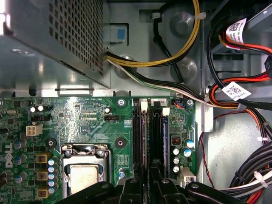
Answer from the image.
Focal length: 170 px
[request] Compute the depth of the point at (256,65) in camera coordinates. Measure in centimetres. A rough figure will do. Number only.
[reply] 18
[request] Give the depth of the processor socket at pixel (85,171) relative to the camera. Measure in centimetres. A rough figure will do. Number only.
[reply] 17
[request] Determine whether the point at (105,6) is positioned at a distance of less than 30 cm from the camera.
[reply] yes
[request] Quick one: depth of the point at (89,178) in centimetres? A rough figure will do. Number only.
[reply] 17
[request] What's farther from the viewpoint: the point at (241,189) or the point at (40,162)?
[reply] point at (40,162)
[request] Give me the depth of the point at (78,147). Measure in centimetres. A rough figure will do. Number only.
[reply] 18
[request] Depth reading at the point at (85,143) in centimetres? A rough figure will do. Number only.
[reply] 18
